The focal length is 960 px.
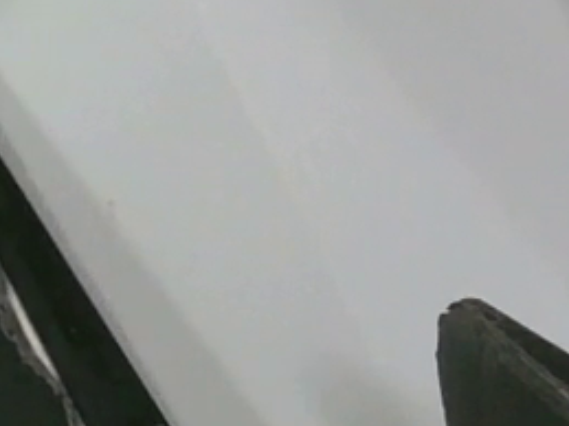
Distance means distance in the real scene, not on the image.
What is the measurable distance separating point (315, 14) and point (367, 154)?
3.5 cm

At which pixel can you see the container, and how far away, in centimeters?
(330,49), 21.5 centimeters

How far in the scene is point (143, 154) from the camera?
231 millimetres

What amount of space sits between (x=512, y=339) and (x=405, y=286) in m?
0.086

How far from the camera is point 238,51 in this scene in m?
0.218

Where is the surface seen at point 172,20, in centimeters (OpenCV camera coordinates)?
(-2.7, -4.6, 22.5)

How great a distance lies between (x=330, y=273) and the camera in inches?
8.29

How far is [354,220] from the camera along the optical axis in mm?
210

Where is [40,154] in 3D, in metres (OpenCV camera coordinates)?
(-0.065, -0.016, 0.250)

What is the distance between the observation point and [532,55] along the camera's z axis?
0.216 meters

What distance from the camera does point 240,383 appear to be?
22.3 centimetres

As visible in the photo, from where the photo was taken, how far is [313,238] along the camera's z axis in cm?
21.2

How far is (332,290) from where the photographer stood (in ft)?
0.691
